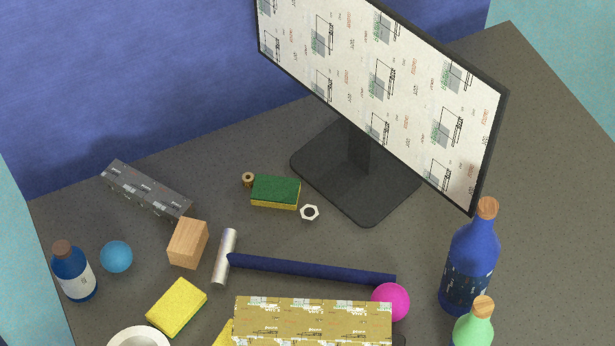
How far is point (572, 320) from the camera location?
1.447 meters

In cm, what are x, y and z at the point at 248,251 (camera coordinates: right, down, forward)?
(-10.7, 14.2, 152.9)

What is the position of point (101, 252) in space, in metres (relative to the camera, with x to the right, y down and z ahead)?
(-0.359, 0.139, 1.479)

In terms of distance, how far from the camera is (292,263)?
4.875 ft

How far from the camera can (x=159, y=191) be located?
1562mm

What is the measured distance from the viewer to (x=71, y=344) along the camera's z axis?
207.1cm

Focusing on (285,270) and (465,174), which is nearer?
(465,174)

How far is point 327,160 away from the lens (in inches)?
64.12

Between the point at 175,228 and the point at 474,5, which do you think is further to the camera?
the point at 474,5

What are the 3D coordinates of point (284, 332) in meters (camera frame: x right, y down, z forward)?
(-0.030, 0.211, 1.124)

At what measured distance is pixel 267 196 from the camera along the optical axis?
5.130ft

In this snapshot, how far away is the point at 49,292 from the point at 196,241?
32.85 inches

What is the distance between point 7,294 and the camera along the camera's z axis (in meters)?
2.149

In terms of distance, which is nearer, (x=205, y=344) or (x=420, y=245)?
(x=205, y=344)

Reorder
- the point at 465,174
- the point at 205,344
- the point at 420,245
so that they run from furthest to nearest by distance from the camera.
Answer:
the point at 420,245, the point at 205,344, the point at 465,174

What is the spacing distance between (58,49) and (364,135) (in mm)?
554

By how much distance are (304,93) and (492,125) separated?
0.726m

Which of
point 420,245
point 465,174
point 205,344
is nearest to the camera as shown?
point 465,174

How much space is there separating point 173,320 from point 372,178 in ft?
1.501

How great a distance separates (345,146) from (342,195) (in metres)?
0.114

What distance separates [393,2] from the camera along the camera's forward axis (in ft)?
5.796

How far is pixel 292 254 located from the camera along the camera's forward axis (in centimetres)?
152.5

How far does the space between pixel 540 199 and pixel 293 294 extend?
499 mm
